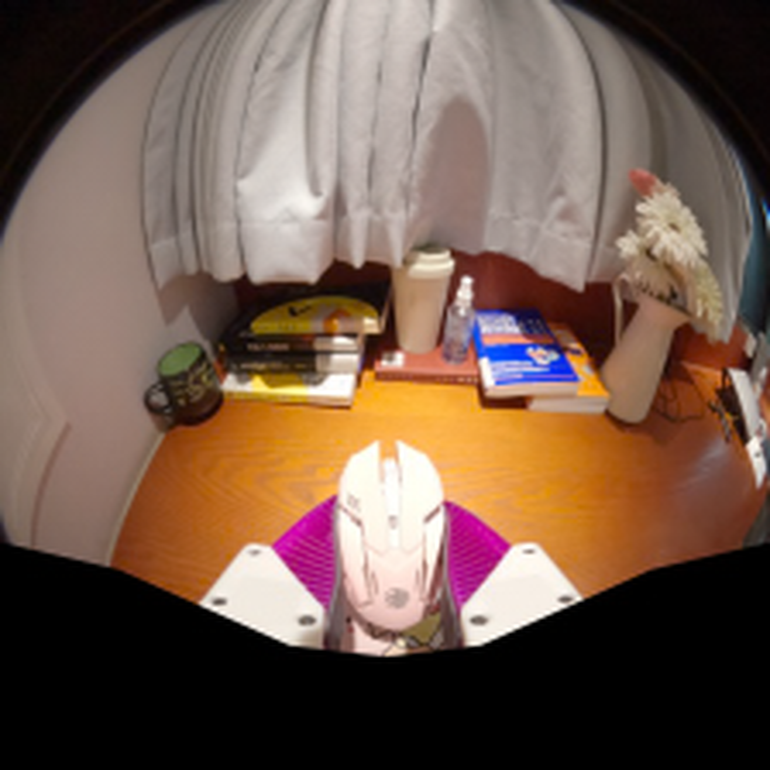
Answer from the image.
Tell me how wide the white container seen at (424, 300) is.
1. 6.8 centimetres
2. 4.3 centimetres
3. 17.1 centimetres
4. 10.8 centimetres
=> 1
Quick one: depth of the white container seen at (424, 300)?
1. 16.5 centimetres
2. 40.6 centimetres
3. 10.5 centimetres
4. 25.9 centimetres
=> 2
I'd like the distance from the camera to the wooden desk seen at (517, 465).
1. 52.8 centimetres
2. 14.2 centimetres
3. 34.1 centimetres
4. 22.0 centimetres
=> 3
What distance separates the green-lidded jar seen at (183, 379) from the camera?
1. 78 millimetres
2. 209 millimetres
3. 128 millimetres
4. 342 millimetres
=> 4
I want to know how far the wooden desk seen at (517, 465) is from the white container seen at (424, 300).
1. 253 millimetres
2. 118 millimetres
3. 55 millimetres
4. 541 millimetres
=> 1
